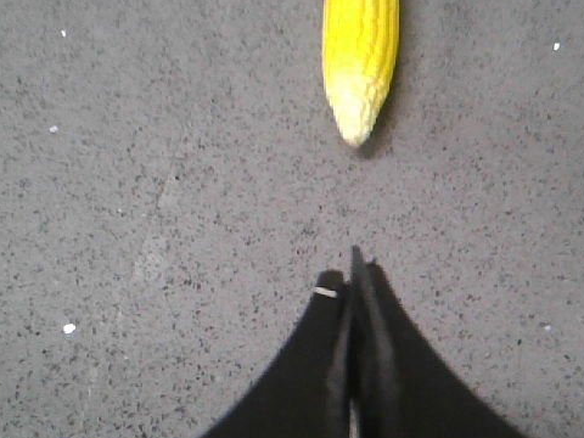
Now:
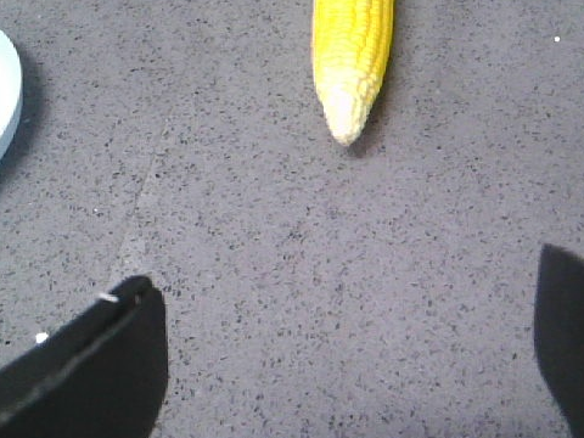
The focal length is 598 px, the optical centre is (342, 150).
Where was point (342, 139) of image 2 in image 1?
[352, 141]
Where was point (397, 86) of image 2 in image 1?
[403, 93]
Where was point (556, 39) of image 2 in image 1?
[556, 46]
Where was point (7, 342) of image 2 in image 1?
[37, 333]
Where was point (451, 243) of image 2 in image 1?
[458, 238]
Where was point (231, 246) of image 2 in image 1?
[248, 242]
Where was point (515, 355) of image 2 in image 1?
[519, 341]
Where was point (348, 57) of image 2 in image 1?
[357, 64]
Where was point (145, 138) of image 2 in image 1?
[165, 143]
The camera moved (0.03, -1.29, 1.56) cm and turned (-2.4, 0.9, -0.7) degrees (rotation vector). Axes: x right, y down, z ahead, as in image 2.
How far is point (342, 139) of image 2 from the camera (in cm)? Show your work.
Same point in image 1: (352, 141)
Lens distortion: small
With the camera's turn undone = (352, 141) rotated by (2.4, -0.9, 0.7) degrees = (343, 116)
Disparity in y = 116 - 139 = -23 px
Pixels from centre = 116 - 150 = -34 px
Depth = (focal length * move down - pixels from centre * move ahead) / disparity = (598 * (-1.29) - (-34) * 1.56) / (-23) = (-771.42 - (-53.04)) / (-23) = -718.38 / (-23) = 31.2 cm
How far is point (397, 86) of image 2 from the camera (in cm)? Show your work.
Same point in image 1: (403, 93)
Lens distortion: small
With the camera's turn undone = (403, 93) rotated by (2.4, -0.9, 0.7) degrees = (395, 68)
Disparity in y = 68 - 86 = -18 px
Pixels from centre = 68 - 150 = -82 px
Depth = (focal length * move down - pixels from centre * move ahead) / disparity = (598 * (-1.29) - (-82) * 1.56) / (-18) = (-771.42 - (-127.92)) / (-18) = -643.5 / (-18) = 35.8 cm
